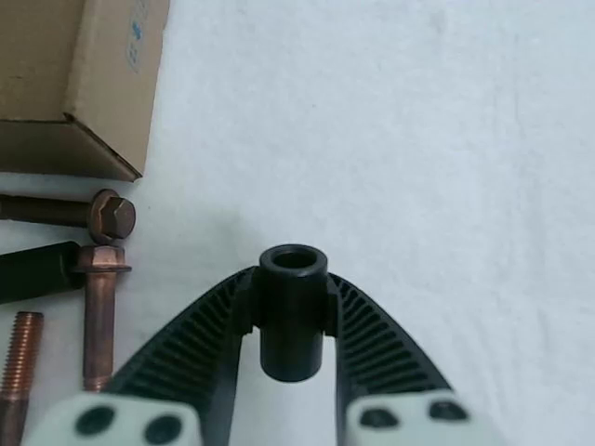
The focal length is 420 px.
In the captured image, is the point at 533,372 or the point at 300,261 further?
the point at 533,372

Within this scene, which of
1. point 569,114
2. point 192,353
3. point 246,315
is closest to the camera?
point 192,353

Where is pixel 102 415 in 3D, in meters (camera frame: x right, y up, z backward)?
(-0.035, -0.033, -0.073)

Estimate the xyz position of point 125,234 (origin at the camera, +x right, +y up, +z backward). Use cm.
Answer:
(-6.7, -0.4, -15.7)

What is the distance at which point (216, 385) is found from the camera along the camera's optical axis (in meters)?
0.08

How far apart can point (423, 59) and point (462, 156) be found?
0.149 ft

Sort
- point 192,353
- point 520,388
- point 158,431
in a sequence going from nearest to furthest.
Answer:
point 158,431 → point 192,353 → point 520,388

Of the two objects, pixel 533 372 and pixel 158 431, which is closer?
pixel 158 431

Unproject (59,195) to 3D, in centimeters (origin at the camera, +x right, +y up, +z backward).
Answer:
(-9.7, 1.1, -16.6)

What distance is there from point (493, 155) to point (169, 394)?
0.15 metres

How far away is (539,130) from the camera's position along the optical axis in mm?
174

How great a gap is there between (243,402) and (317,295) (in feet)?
0.20

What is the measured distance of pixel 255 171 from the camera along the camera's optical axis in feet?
0.56

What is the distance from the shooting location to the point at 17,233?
0.534 ft

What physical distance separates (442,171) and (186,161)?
104mm

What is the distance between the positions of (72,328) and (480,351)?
152 mm

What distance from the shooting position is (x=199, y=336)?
0.10 m

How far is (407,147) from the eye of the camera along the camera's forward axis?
0.563ft

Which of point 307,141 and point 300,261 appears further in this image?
point 307,141

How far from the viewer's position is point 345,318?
10.9cm

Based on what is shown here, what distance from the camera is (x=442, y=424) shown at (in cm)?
7.3

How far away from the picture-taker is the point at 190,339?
98 mm

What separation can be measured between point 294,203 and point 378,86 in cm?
6.2
